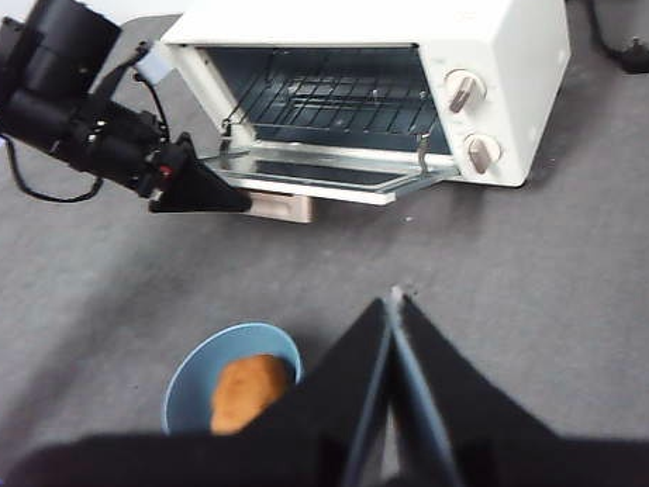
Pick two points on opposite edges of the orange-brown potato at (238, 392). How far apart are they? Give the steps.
True span ≈ 6.8 cm
Endpoints: (212, 414), (279, 359)
Span in pixels = √((279 - 212)² + (414 - 359)²) = 87 px
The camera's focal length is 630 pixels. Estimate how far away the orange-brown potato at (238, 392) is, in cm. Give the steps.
Distance = focal length · true span / span in pixels = 630 · 6.8 / 87 = 49.2 cm
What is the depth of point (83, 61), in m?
0.508
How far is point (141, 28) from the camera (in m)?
1.159
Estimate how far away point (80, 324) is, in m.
0.693
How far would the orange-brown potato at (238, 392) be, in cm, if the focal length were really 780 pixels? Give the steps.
Distance = focal length · true span / span in pixels = 780 · 6.8 / 87 = 61.0 cm
